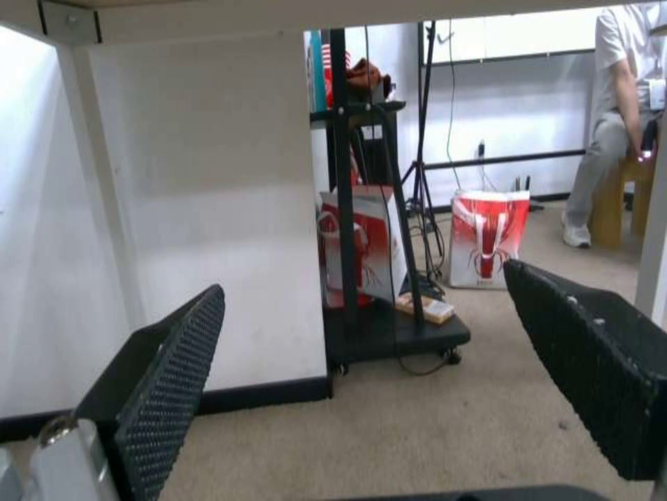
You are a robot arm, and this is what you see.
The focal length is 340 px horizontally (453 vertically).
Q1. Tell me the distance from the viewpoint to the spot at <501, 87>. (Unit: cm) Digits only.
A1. 287.1

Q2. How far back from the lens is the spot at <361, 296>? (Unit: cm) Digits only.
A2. 118.6

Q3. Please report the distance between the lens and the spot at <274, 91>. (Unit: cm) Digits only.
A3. 76.7

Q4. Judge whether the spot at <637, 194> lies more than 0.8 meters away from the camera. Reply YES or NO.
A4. YES

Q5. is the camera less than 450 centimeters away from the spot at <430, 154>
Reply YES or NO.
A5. YES

